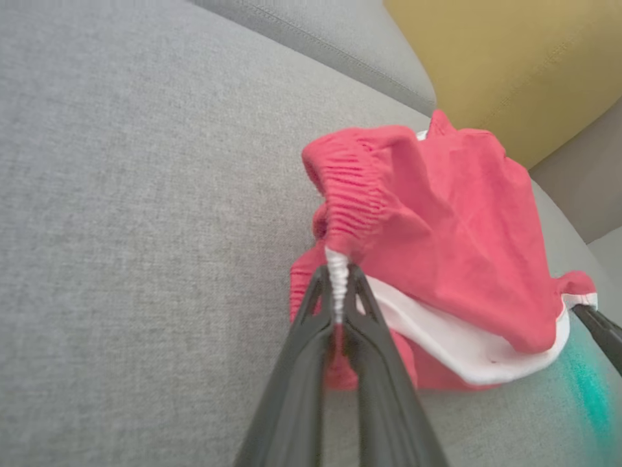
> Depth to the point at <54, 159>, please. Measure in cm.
12.9 centimeters
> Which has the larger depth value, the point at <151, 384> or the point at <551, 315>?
The point at <551, 315>
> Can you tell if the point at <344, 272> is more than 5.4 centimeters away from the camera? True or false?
True
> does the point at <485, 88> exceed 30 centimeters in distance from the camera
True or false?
True
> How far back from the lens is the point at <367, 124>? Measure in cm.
28.1 centimeters
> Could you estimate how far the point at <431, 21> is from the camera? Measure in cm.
79.6 centimeters
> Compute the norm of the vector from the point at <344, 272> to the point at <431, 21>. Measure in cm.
94.5 centimeters
